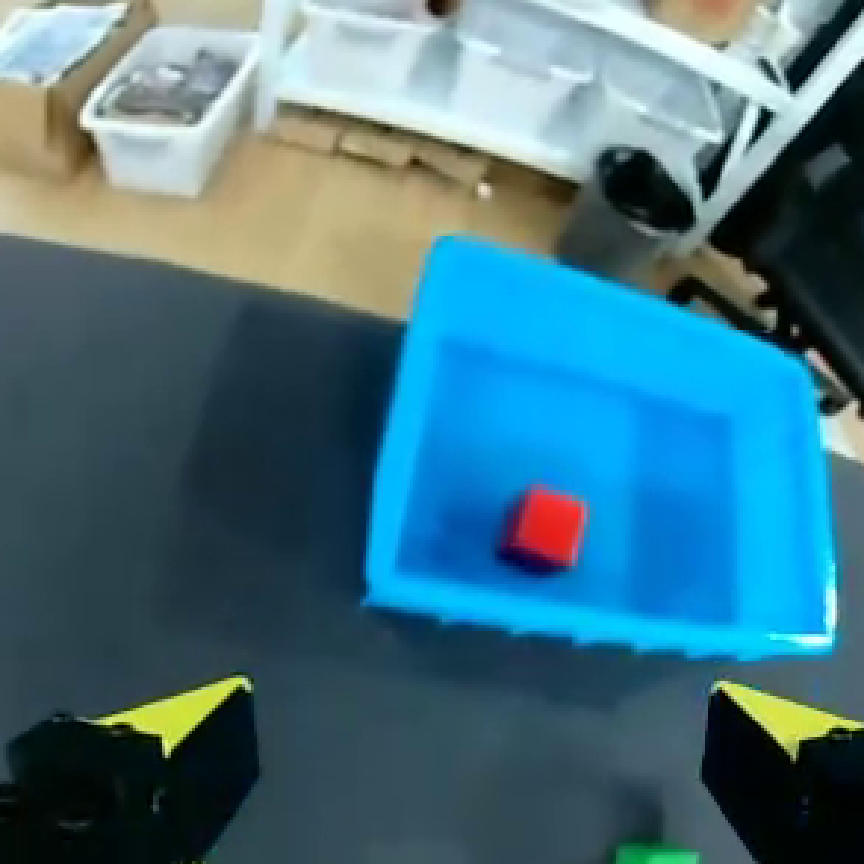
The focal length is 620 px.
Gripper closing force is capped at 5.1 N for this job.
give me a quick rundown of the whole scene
A bright blue open bin with a red cube in it sits on a dark tabletop, with the two gripper fingers in the foreground and a bit of something green at the bottom edge. Behind the table there's a wood-coloured floor, a white shelf with plastic tubs, a cardboard box and a waste bin.
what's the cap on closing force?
The closing force is capped at 5.1 N.
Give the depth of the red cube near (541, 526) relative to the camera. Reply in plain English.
The camera is 28.2 centimetres from the red cube near (541, 526).
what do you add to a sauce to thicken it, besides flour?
Cornstarch mixed with cold water
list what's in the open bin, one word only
Cube
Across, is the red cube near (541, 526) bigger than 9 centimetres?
No
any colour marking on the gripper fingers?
Yes, each black finger has a bright yellow, roughly triangular patch on top.
